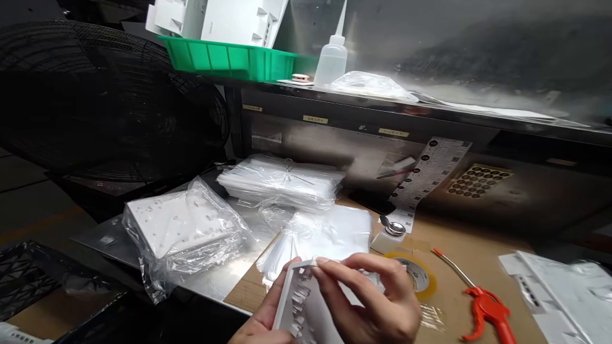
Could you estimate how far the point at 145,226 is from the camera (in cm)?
41.1

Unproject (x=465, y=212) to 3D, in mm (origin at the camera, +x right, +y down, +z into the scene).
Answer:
(482, 164, 575)

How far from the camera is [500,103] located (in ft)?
1.412

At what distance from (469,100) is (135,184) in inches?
54.49

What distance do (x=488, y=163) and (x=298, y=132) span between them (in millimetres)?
696

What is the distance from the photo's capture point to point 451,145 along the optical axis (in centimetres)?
50.4

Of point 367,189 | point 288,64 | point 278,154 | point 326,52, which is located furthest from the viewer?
point 278,154

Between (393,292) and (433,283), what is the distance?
0.309m

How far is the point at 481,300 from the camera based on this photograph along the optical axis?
35.1 cm

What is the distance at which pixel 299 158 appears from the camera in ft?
2.337

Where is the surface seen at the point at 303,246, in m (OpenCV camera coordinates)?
(-0.005, 0.229, 0.447)

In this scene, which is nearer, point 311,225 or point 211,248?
point 211,248

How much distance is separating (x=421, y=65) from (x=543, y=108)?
0.274m

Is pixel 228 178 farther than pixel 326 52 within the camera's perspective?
Yes

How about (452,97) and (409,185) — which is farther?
(409,185)

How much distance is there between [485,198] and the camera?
1.839ft

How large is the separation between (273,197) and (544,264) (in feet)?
2.248

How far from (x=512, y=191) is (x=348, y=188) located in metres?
0.456

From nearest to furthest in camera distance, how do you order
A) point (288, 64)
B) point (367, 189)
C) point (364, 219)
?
point (288, 64), point (364, 219), point (367, 189)

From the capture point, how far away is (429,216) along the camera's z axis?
0.583 metres

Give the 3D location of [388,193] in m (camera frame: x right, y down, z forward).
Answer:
(0.276, 0.095, 0.650)

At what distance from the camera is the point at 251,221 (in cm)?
52.7

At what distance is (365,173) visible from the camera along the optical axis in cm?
65.9
